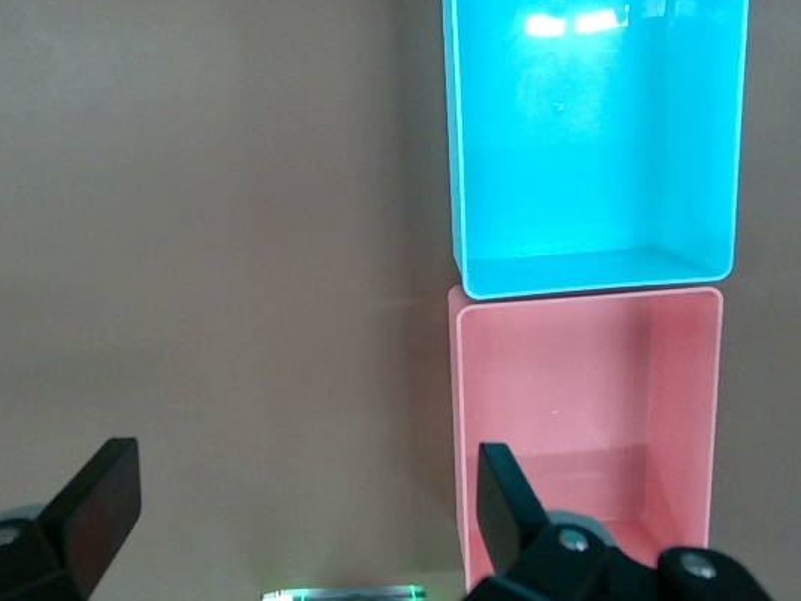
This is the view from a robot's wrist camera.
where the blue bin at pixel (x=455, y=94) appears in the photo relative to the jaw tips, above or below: above
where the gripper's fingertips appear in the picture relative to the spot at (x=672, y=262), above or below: below
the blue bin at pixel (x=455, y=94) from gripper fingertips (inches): 14.9
